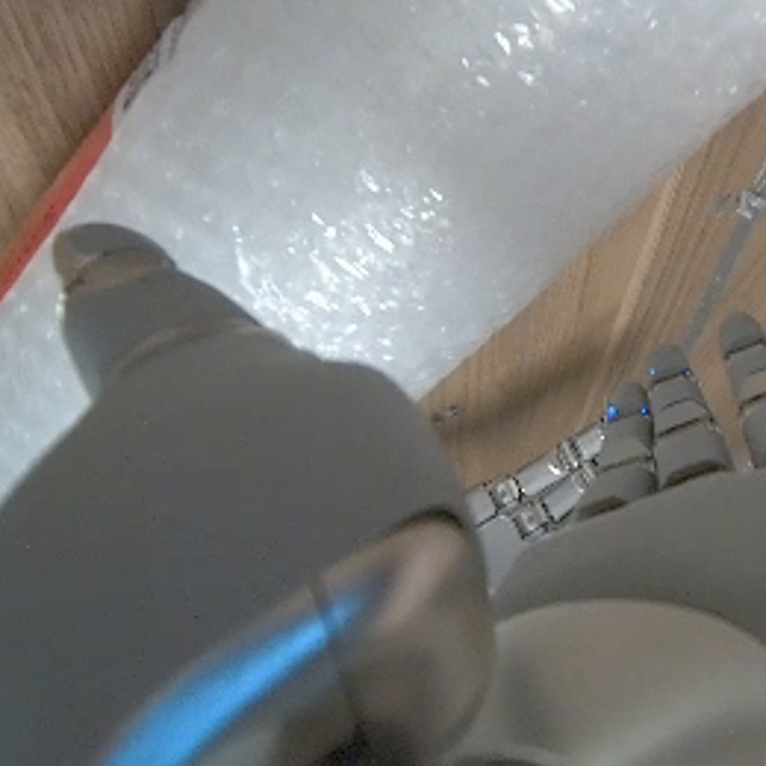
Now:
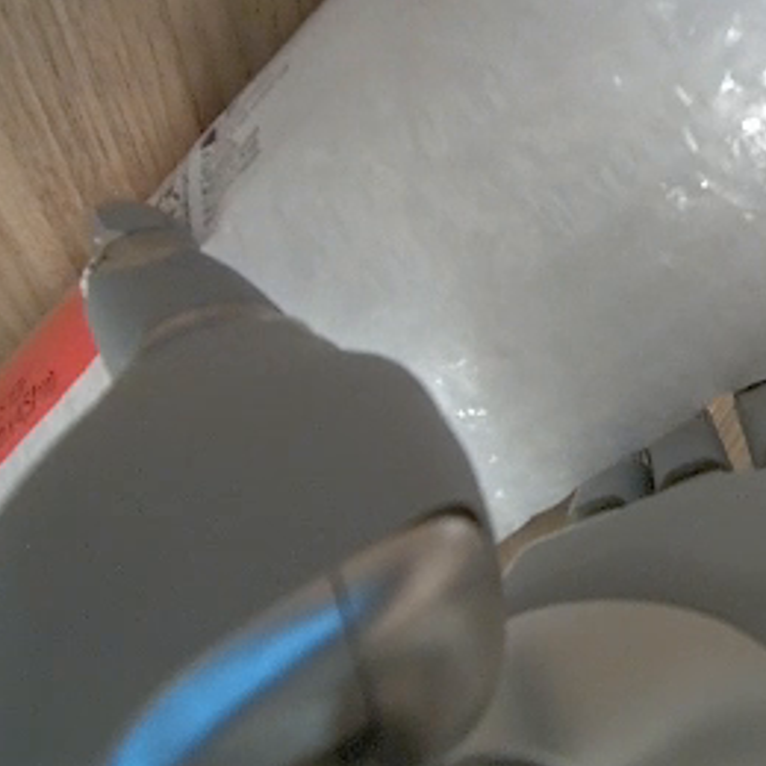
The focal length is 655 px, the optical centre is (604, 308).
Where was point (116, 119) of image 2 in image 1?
[83, 32]
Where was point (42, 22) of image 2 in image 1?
out of view
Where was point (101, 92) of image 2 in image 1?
[69, 7]
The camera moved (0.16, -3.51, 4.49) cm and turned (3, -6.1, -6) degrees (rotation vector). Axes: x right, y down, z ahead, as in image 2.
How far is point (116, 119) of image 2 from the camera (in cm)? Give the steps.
Same point in image 1: (83, 32)
Lens distortion: small, but non-square pixels can throw off triangulation
Estimated depth ≈ 17.5 cm
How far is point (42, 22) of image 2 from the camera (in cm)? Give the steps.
Same point in image 1: out of view, so can't triangulate
Estimated depth ≈ 15.3 cm
